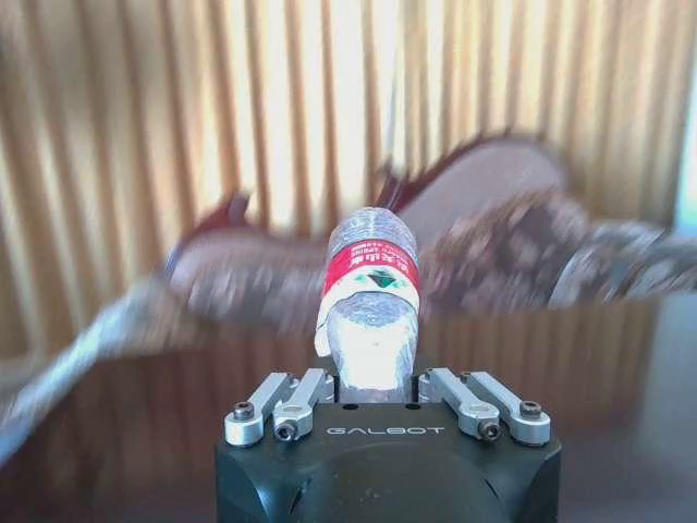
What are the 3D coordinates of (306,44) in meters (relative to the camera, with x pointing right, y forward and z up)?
(-0.201, 1.978, 1.037)

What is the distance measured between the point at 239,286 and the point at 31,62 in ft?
4.635

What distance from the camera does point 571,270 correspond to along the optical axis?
4.715 feet

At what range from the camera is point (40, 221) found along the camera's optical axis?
1.935m

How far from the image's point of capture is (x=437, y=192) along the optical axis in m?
1.695

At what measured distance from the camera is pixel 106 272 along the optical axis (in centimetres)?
206.0

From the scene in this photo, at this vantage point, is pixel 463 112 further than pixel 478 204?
Yes

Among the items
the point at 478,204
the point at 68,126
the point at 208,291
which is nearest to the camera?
the point at 208,291

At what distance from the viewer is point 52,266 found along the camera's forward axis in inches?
78.10

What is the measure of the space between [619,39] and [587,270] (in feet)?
5.672

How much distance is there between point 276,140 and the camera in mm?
2047

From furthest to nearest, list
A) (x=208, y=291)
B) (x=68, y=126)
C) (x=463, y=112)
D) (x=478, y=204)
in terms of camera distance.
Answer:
(x=463, y=112) > (x=68, y=126) > (x=478, y=204) > (x=208, y=291)

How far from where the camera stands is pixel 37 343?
6.705 ft

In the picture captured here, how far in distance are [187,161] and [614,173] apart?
235.3 cm

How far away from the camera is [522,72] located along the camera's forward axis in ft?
7.342

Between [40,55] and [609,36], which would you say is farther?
[609,36]

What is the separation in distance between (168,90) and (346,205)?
97.2 centimetres

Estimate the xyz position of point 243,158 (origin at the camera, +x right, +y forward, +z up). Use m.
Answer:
(-0.510, 2.052, 0.523)

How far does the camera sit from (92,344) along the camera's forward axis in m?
1.016

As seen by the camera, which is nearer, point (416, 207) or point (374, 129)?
point (416, 207)

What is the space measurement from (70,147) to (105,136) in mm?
153

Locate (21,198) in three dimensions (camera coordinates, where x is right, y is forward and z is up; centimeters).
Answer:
(-145.9, 189.0, 30.6)

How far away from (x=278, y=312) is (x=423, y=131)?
4.394ft
